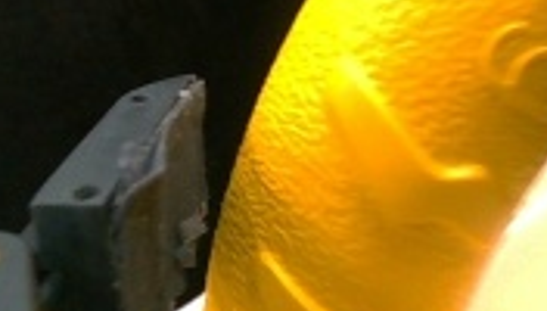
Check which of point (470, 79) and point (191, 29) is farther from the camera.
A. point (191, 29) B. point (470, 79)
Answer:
A
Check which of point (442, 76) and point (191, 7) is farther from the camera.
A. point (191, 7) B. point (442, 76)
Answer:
A
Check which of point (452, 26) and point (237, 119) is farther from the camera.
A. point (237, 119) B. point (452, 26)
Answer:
A
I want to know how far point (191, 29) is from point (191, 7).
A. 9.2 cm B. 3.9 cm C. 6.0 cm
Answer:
B
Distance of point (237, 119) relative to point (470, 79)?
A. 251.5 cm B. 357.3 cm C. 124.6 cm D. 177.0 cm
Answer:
C
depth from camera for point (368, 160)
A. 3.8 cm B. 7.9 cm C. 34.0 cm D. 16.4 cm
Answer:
B
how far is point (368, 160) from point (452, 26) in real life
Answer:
1.8 cm.
